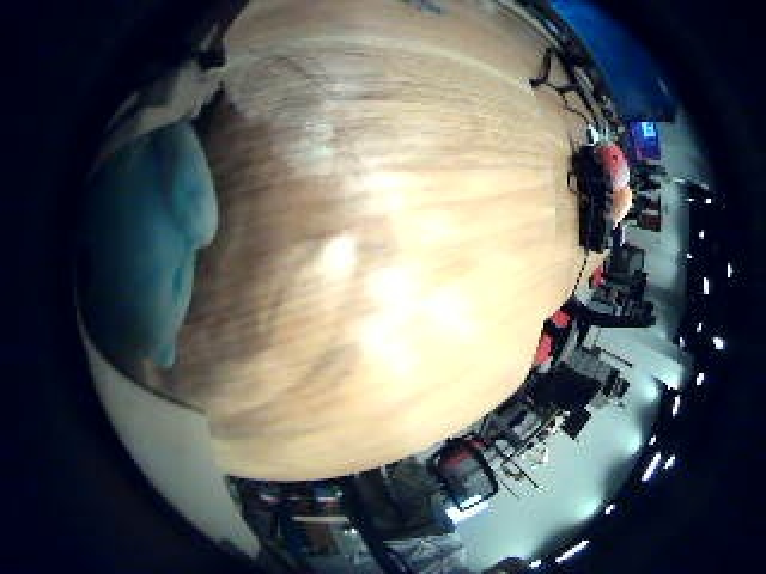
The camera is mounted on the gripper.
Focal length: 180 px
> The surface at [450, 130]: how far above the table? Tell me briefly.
It's 0.0 centimeters up.
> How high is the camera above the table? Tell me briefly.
The camera is at 7.0 centimeters.
